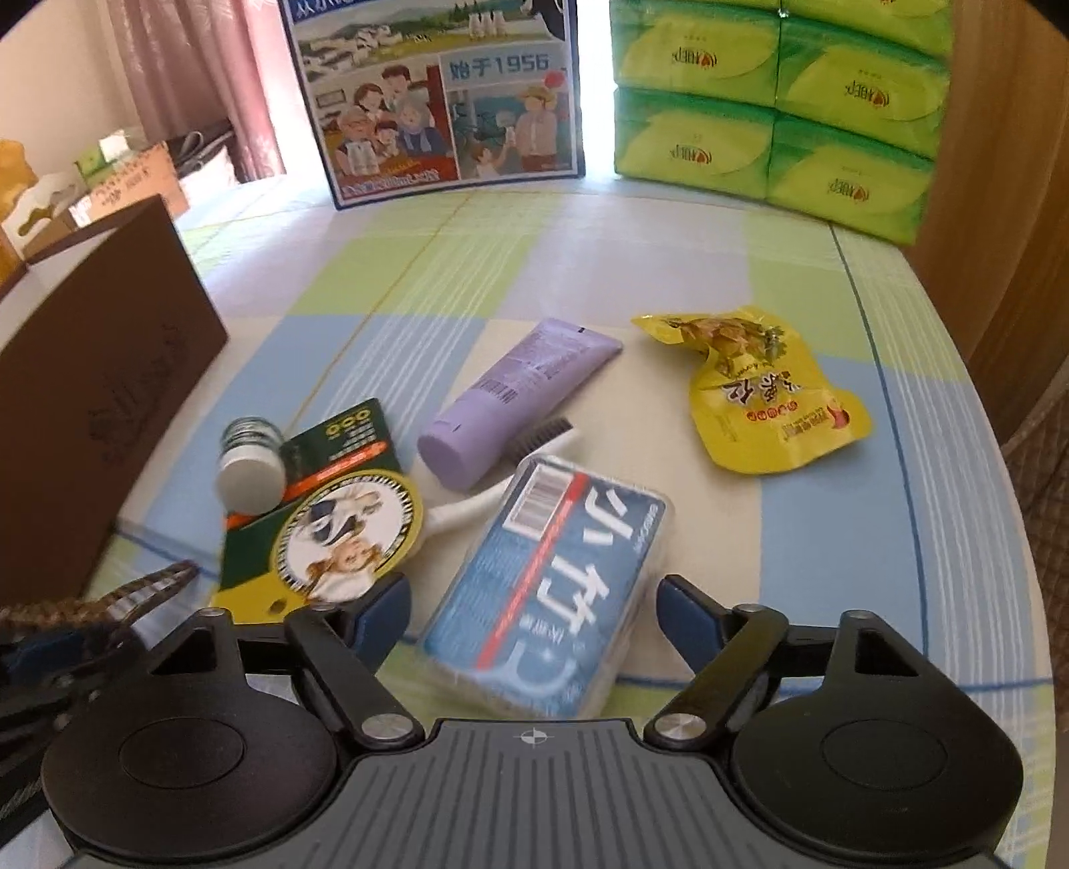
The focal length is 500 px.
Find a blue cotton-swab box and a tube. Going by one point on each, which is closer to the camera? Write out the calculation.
Blue cotton-swab box: pixel (545, 589), depth ≈ 14.3 cm
Tube: pixel (522, 395), depth ≈ 20.1 cm
Comparison: 14.3 < 20.1
Closer to the camera: blue cotton-swab box
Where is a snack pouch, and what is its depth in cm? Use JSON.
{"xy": [762, 395], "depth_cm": 20.2}
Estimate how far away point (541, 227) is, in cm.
32.5
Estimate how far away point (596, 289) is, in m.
0.274
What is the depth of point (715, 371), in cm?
20.9
